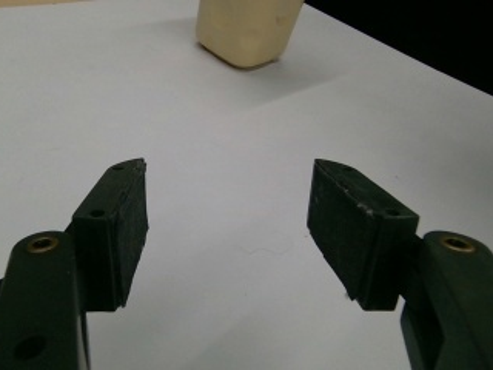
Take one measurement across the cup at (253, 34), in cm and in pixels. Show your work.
Actual size ~ 9.7 cm
Edges: (196, 34), (290, 34)
Size in pixels = 290 - 196 = 94 px
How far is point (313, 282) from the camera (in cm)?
18.5
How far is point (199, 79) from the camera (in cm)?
31.8
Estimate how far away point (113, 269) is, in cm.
7.8
